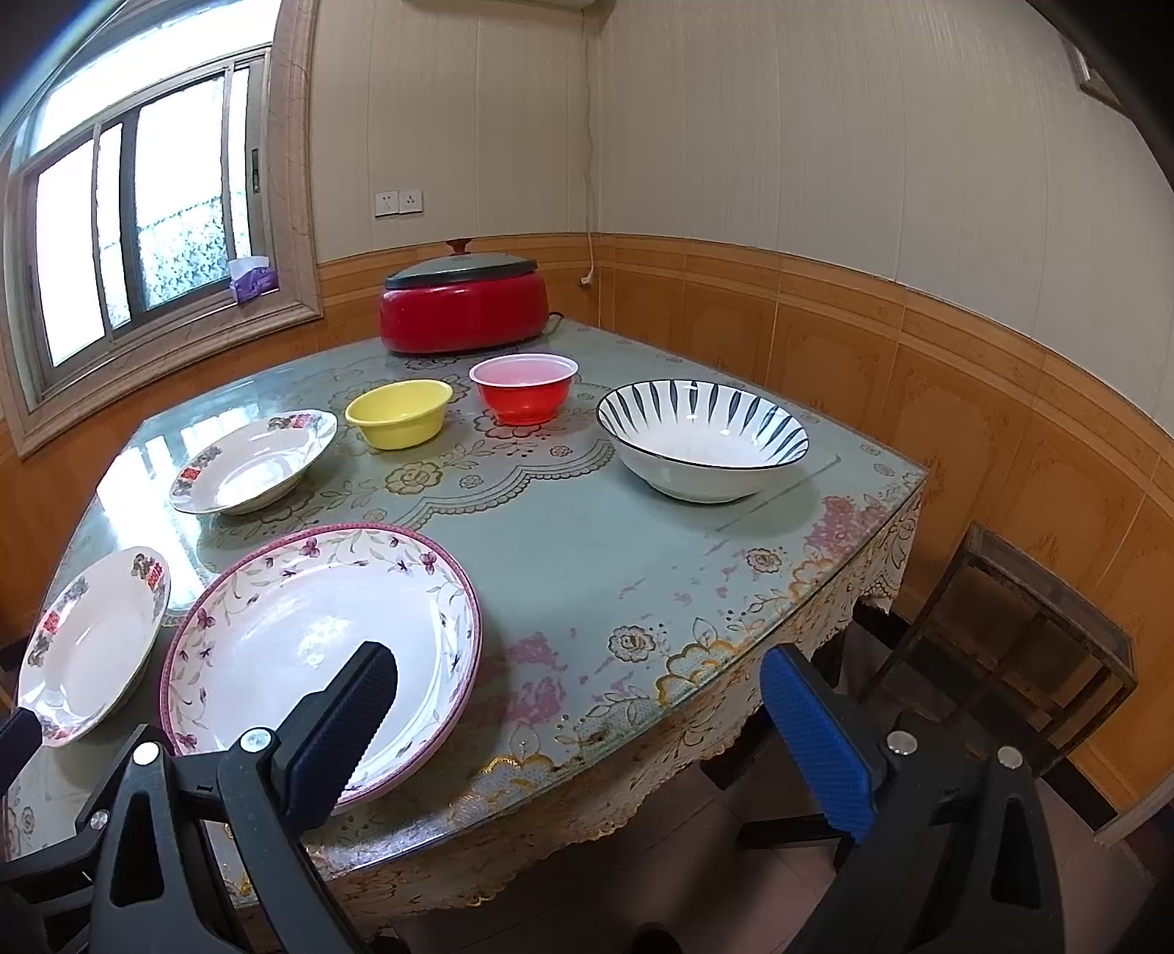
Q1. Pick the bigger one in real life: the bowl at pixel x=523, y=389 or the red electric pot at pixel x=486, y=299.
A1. red electric pot

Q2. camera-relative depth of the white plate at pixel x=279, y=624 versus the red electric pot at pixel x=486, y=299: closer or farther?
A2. closer

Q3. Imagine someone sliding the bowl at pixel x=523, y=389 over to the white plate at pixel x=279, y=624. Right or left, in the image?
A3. left

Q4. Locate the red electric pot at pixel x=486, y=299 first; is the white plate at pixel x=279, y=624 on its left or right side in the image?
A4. left

